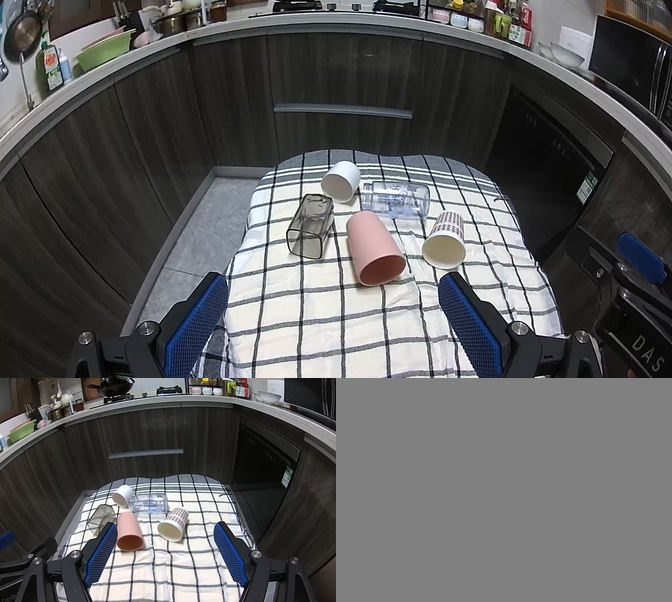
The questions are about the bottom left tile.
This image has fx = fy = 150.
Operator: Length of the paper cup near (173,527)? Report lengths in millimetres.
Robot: I'd say 105mm.
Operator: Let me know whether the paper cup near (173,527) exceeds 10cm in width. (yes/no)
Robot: No
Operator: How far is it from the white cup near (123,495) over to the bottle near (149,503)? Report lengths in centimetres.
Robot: About 10.5cm apart.
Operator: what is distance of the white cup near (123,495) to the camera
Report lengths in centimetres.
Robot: Its depth is about 50.3cm.
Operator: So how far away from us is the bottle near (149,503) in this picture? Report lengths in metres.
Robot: Approximately 0.466m.
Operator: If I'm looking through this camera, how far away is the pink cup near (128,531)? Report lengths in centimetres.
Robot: It's roughly 35.9cm from the lens.
